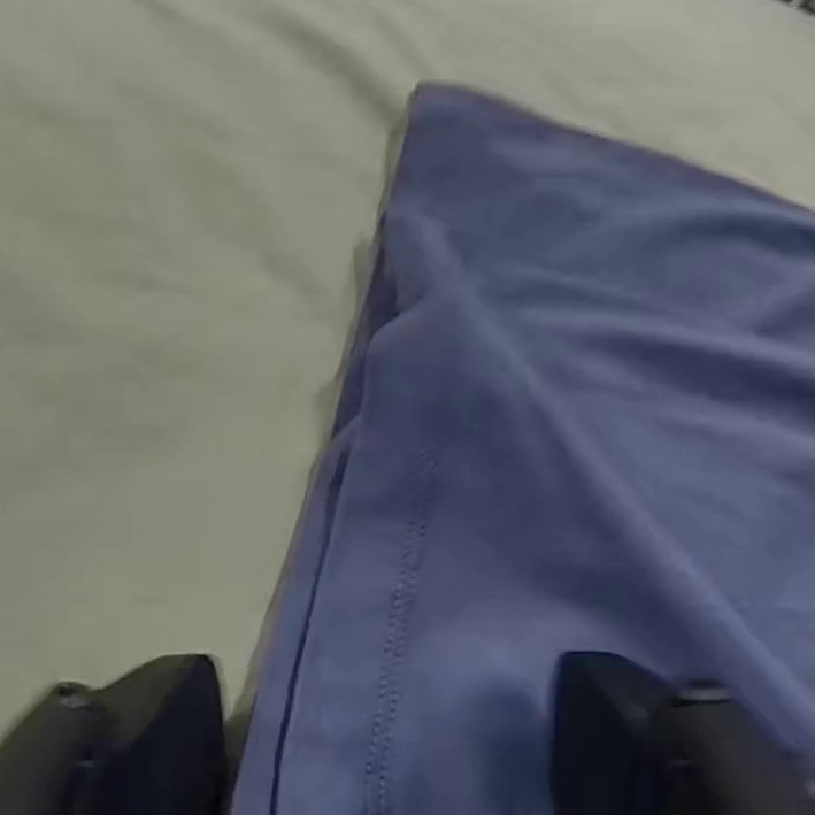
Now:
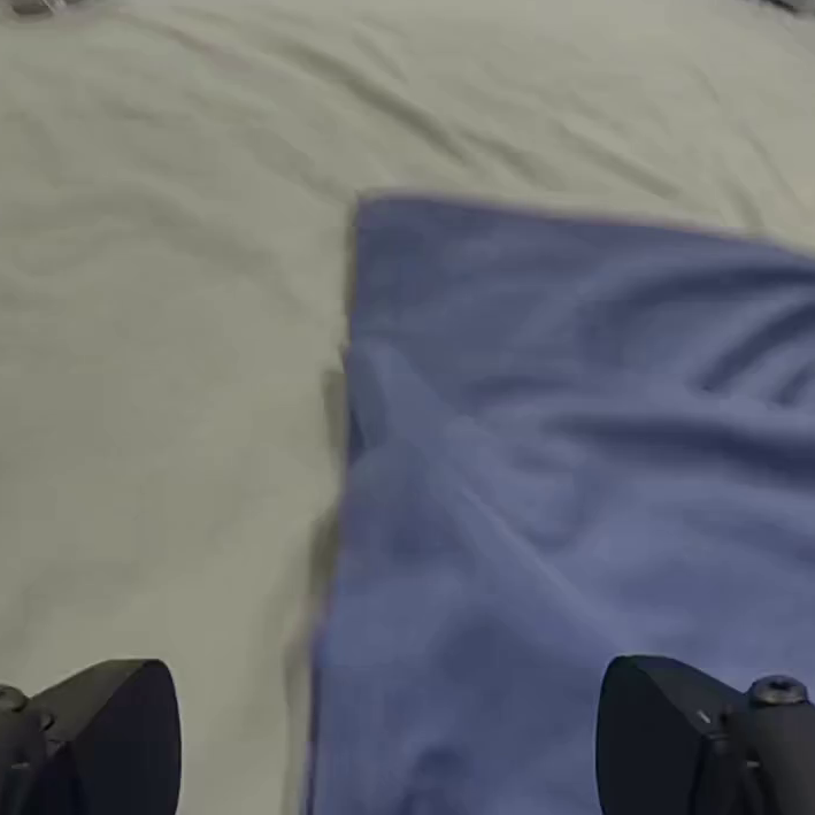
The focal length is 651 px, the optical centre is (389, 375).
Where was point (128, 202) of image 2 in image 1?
out of view
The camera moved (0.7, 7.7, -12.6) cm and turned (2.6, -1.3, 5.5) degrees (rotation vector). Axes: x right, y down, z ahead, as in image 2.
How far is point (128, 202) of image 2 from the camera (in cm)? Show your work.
In image 1: out of view, so can't triangulate
Depth ≈ 30.7 cm
